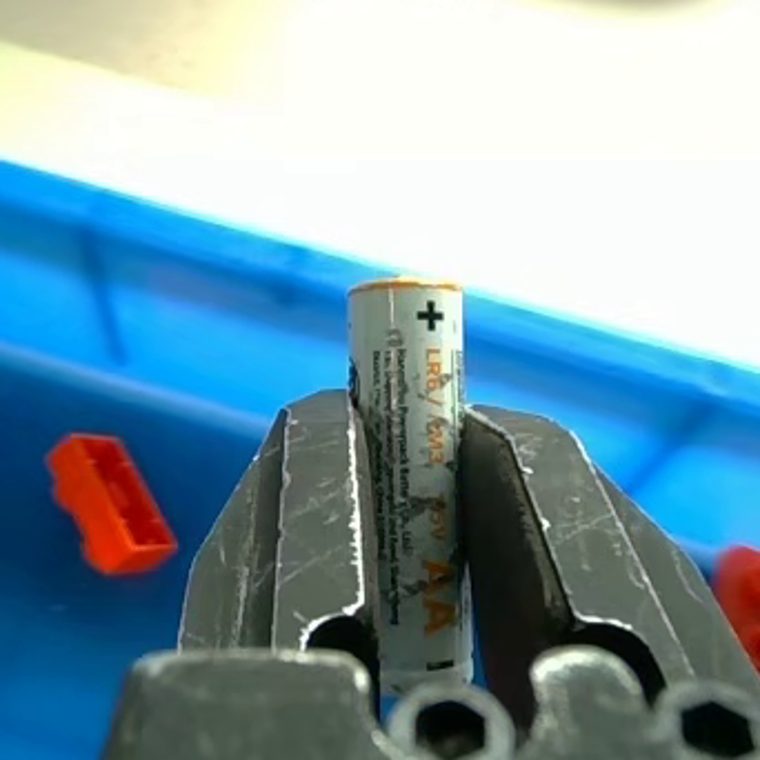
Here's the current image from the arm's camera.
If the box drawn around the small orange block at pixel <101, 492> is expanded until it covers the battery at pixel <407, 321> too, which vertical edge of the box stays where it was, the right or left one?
Left
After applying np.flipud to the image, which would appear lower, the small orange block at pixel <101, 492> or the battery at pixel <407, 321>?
The battery
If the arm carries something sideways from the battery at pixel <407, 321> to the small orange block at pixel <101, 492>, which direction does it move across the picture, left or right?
Left
